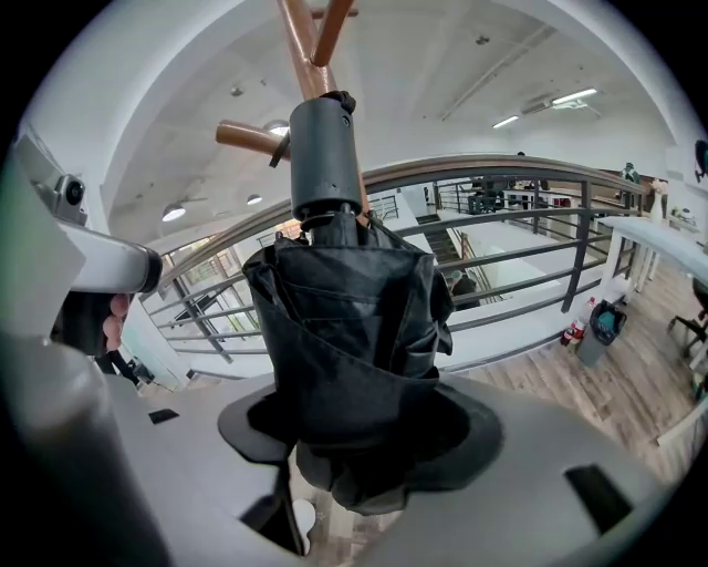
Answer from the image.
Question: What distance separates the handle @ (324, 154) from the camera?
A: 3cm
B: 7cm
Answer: B

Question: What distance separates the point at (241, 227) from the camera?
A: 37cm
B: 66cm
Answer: B

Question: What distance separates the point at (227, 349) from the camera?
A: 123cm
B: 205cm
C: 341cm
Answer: A

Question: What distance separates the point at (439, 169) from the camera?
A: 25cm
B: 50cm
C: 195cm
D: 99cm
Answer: B

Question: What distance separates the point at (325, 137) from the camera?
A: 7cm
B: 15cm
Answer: A

